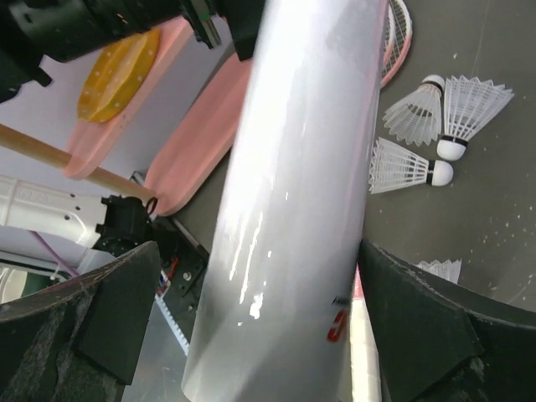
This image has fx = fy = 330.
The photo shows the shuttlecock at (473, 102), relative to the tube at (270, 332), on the right.
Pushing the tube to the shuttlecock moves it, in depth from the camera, farther
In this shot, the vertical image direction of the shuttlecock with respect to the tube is up.
